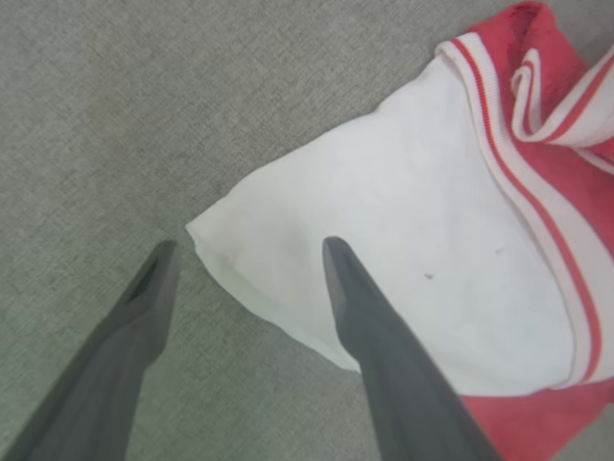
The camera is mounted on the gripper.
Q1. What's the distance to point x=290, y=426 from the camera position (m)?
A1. The distance from the camera to point x=290, y=426 is 0.130 m.

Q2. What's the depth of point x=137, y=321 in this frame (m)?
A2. Point x=137, y=321 has a depth from the camera of 0.073 m.

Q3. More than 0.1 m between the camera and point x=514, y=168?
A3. Yes.

